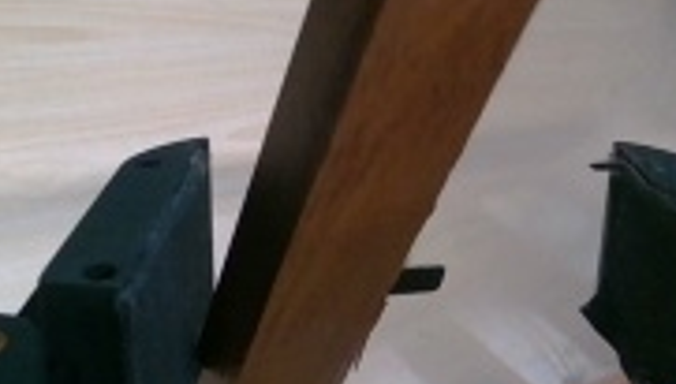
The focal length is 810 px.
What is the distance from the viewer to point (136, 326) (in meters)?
0.070

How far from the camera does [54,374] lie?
0.230ft

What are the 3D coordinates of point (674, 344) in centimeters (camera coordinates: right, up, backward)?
(3.4, -1.6, -8.3)

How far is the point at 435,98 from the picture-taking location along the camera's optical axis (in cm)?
6.5

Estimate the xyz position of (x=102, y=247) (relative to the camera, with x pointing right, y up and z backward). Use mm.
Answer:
(-22, -5, -75)

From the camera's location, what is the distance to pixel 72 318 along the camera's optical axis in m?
0.069

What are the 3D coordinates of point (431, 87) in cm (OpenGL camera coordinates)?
(0.7, 0.8, -6.4)

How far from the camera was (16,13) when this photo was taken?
0.297 m

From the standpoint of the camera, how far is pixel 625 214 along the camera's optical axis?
90mm

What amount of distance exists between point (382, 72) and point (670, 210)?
0.039 meters

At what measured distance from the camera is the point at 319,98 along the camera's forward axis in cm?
6.7

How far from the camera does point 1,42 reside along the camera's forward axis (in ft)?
0.937

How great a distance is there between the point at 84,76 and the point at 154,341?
9.28 inches

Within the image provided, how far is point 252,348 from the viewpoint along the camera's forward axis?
0.082 metres
